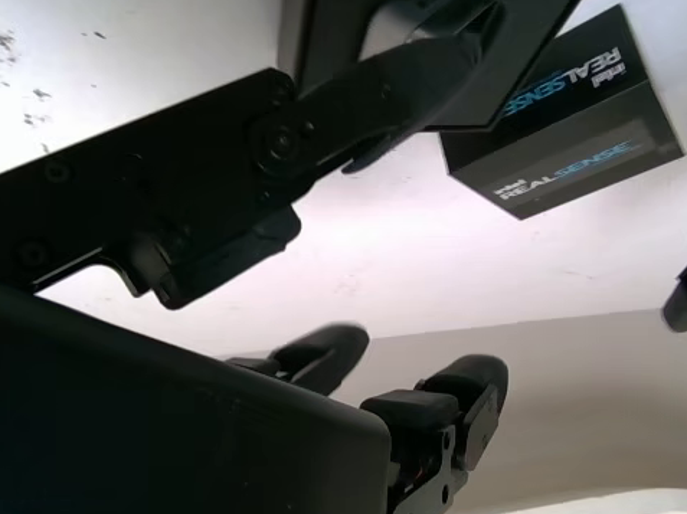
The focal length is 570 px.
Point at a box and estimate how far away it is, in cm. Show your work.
Pixel: (586, 124)
Endpoints: (448, 167), (649, 81)
Size in pixels = √((649 - 448)² + (167 - 81)²) = 219 px
True size ≈ 8.9 cm
Depth = focal length · true size / size in pixels = 570 · 8.9 / 219 = 23.2 cm
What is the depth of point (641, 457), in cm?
110.1
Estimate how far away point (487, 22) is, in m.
0.18
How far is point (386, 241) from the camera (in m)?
0.45
